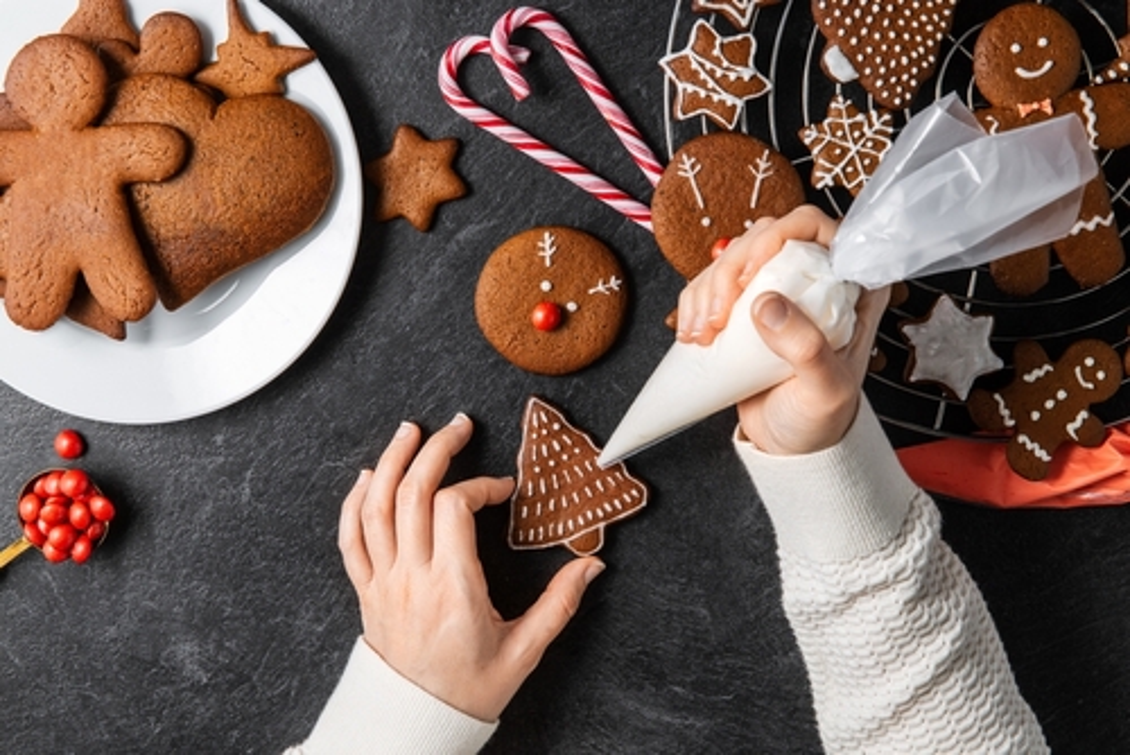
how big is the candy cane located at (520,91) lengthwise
0.144 m.

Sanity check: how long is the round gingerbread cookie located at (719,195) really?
0.085 m.

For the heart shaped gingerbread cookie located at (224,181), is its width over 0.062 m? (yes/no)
Yes.

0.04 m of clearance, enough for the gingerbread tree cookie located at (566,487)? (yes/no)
No.

